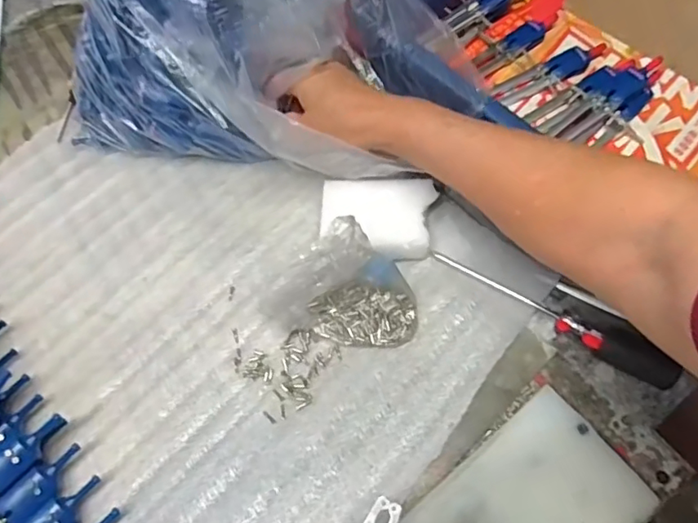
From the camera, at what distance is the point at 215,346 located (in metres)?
0.386

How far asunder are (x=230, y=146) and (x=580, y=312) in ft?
0.953

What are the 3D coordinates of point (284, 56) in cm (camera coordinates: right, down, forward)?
(-4.5, -14.3, 39.2)

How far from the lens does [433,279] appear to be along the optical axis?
401mm

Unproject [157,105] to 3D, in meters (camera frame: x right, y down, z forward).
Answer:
(-0.143, -0.116, 0.416)

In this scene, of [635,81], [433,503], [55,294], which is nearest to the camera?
[433,503]

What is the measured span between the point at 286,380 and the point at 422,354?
95 millimetres

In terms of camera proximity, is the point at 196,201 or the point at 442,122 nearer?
the point at 442,122

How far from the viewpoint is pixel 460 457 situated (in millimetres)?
345

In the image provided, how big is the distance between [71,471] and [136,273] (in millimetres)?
145

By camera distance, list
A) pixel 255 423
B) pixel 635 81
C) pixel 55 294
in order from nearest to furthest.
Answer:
pixel 255 423, pixel 55 294, pixel 635 81

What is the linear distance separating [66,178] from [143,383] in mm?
200

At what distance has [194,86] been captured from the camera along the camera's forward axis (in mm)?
402

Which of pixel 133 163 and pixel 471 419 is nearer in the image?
pixel 471 419

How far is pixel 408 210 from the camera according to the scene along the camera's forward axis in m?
0.405

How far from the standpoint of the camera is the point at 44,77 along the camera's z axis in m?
0.516

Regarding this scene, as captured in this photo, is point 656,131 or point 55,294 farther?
point 656,131

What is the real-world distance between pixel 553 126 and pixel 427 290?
18.2 cm

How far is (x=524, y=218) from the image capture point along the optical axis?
31.9 centimetres

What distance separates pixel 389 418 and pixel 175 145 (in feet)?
0.877

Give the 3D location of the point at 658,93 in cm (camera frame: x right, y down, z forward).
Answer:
(26.5, -14.3, 48.2)

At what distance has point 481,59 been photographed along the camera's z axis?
506 mm

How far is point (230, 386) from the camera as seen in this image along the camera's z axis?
373 millimetres
